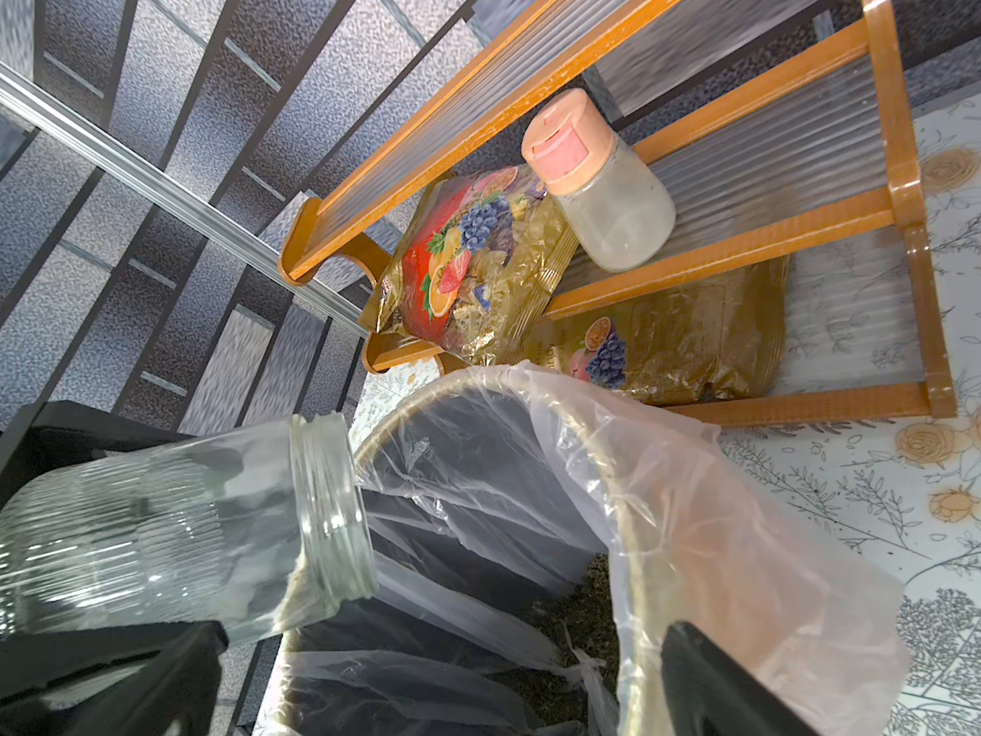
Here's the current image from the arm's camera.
Should the arm shift up or down, in the image from its camera, to be aimed at the pink-capped bottle located at column 619, row 208? up
With 44 cm more along my pointing direction, would I still be short of the pink-capped bottle located at column 619, row 208? no
Say how far the tool tip is from the jar located at column 216, row 527. (Unit: cm) Digits only. 8.6
